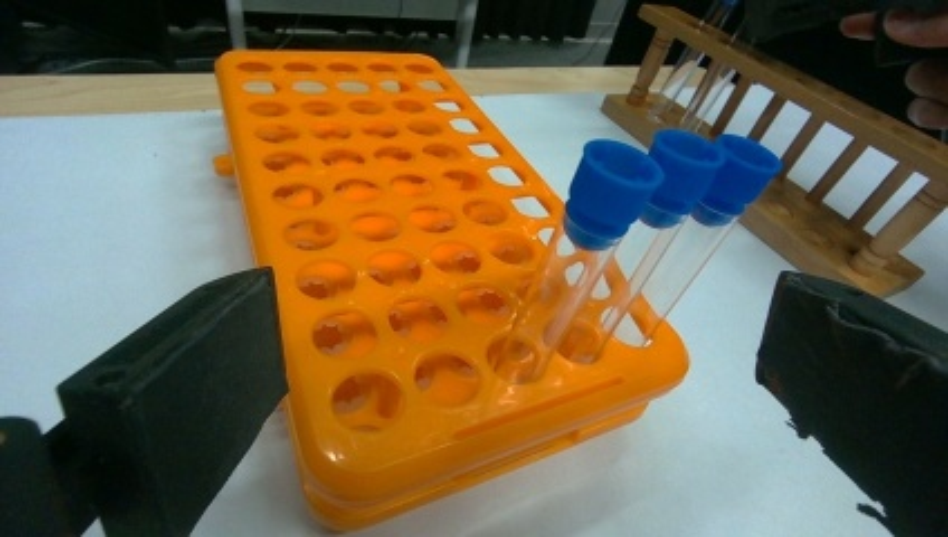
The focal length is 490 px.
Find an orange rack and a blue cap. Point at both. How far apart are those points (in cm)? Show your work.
Orange rack: pixel (399, 206), depth ≈ 18.6 cm
Blue cap: pixel (618, 180), depth ≈ 9.1 cm
Gap across the image ≈ 5.6 cm
Depth gap = 18.6 - 9.1 = 9.5 cm
Distance = √(gap across the image² + depth gap²) = √(5.6² + 9.5²) = 11.0 cm
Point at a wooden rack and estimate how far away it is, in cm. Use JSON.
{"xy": [823, 240], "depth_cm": 30.0}
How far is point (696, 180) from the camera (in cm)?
10.7
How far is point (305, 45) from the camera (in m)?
1.860
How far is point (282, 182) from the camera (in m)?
0.184
